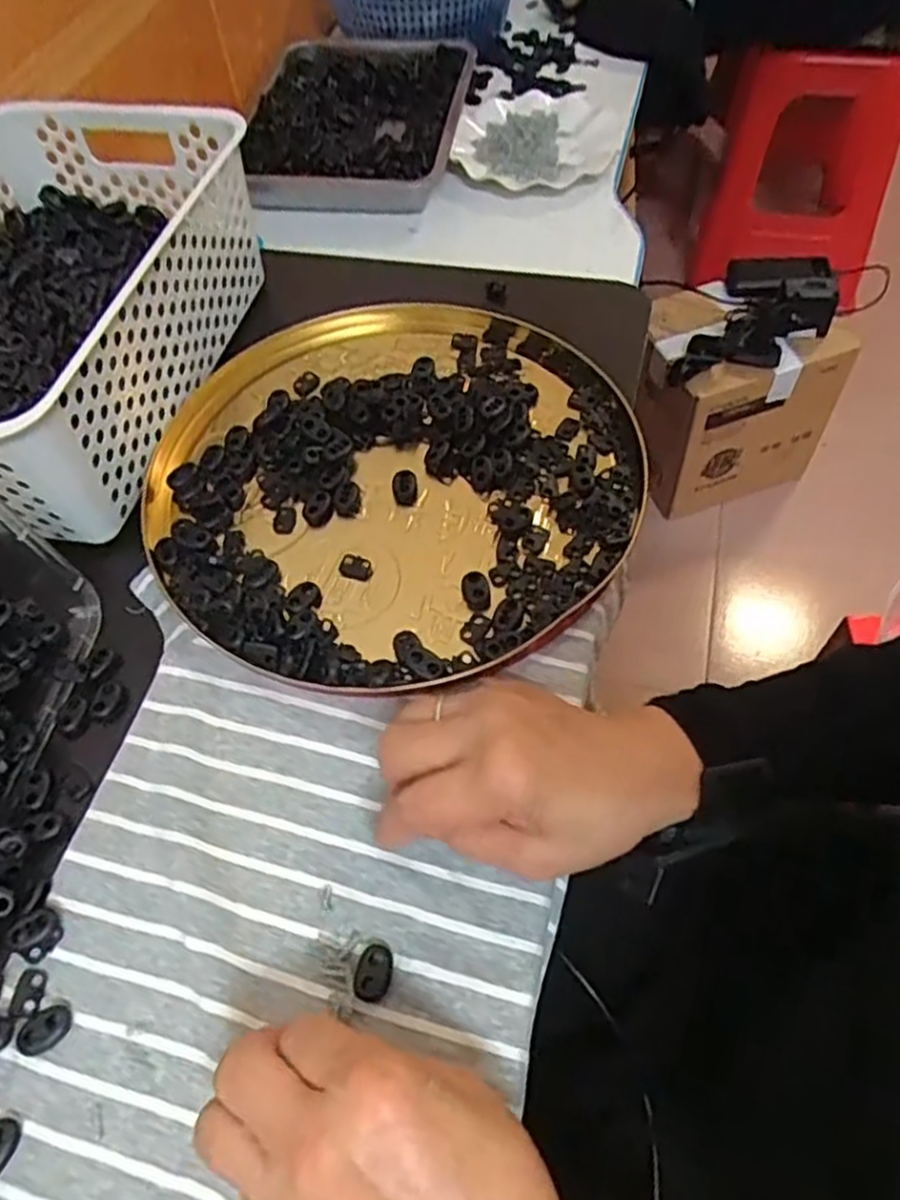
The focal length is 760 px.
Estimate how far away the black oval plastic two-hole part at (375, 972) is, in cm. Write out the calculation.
Opposite edges: (384, 943), (364, 1003)
Physical size ≈ 2.7 cm
Size in pixels = √((384 - 364)² + (1003 - 943)²) = 63 px
Depth = focal length · physical size / size in pixels = 760 · 2.7 / 63 = 32.6 cm
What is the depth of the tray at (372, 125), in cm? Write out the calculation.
Opposite edges: (247, 125), (457, 125)
Physical size ≈ 24.0 cm
Size in pixels = 457 - 247 = 210 px
Depth = focal length · physical size / size in pixels = 760 · 24.0 / 210 = 86.9 cm
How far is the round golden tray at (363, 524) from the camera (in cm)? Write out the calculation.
Opposite edges: (139, 508), (646, 505)
Physical size ≈ 30.7 cm
Size in pixels = √((646 - 139)² + (508 - 505)²) = 507 px
Depth = focal length · physical size / size in pixels = 760 · 30.7 / 507 = 46.0 cm
